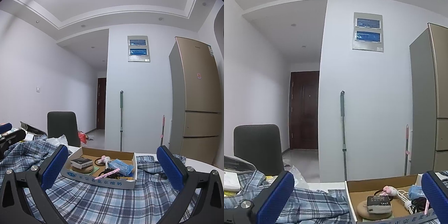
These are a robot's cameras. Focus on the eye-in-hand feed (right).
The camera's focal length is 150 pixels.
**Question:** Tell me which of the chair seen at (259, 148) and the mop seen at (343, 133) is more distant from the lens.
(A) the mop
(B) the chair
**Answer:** A

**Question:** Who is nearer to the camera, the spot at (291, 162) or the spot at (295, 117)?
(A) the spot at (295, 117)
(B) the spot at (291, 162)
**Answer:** B

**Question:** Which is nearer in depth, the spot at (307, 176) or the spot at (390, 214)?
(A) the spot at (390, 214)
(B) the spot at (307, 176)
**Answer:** A

